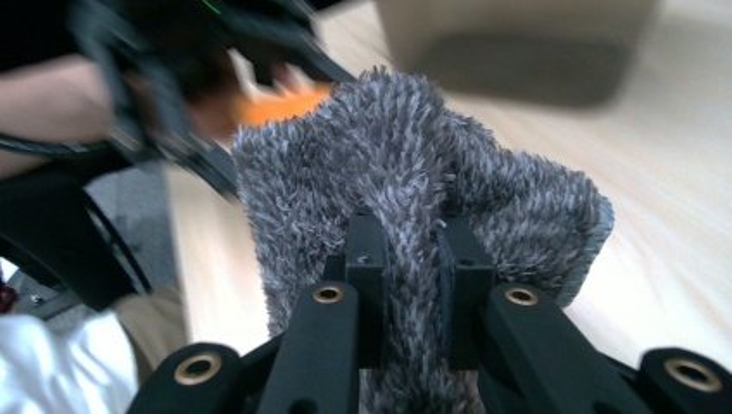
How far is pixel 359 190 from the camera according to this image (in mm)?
96

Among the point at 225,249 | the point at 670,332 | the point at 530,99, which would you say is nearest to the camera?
the point at 670,332

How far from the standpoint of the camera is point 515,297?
0.236ft

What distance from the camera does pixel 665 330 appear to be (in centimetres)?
18.1

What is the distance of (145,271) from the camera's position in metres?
1.212

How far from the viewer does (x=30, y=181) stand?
0.339m

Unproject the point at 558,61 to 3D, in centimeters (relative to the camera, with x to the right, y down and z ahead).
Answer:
(18.0, -13.6, 34.8)

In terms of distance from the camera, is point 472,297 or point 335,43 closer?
point 472,297

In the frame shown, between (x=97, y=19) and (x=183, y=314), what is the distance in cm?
26.9

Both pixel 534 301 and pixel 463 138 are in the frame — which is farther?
pixel 463 138

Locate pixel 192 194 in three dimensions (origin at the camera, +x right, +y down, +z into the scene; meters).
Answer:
(-0.153, -0.011, 0.331)

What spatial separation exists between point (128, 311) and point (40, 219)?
5.68 inches

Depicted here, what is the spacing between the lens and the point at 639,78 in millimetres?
308

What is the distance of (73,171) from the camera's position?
0.347 metres

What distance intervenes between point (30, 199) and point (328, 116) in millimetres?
416

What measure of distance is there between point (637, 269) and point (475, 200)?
16.3 cm

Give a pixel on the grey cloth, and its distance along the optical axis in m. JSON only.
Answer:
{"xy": [389, 156], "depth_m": 0.093}

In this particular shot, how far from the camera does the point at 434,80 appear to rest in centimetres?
37.0
